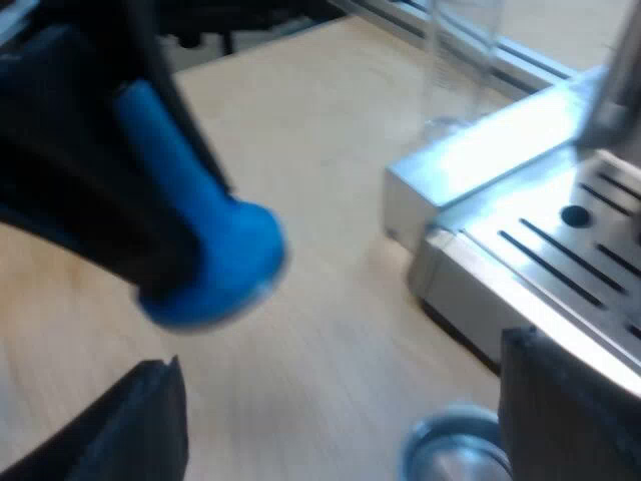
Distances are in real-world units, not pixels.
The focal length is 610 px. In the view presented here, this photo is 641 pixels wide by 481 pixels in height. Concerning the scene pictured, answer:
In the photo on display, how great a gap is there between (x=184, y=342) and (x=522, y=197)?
0.205m

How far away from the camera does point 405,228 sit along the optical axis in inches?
15.10

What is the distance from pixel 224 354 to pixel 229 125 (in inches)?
9.14

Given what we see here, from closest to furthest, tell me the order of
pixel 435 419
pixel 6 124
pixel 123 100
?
pixel 6 124 < pixel 123 100 < pixel 435 419

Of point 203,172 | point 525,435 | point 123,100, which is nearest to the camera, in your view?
point 525,435

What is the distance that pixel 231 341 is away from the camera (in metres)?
0.347

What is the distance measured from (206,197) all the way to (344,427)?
0.170m

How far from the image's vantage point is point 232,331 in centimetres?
35.2

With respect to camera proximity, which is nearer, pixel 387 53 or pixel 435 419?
pixel 435 419

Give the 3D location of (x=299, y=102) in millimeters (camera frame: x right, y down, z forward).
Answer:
(-26, -128, 527)

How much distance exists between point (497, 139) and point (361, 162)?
0.363 ft

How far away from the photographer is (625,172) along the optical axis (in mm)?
349

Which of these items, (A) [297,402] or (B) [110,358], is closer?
(A) [297,402]

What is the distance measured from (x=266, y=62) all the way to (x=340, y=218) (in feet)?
0.775

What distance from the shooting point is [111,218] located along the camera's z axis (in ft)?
0.515

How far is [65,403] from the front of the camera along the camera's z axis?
0.322 m

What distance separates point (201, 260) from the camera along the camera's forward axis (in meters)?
0.177

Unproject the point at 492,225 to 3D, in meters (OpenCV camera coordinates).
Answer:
(0.085, -0.013, 0.322)

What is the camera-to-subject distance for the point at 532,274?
0.297m

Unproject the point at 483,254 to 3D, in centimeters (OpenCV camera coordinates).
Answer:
(7.7, 0.1, 30.9)

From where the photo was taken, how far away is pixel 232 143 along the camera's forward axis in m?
0.488

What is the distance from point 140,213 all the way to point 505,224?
0.217 m

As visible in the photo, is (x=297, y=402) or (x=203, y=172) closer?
(x=203, y=172)
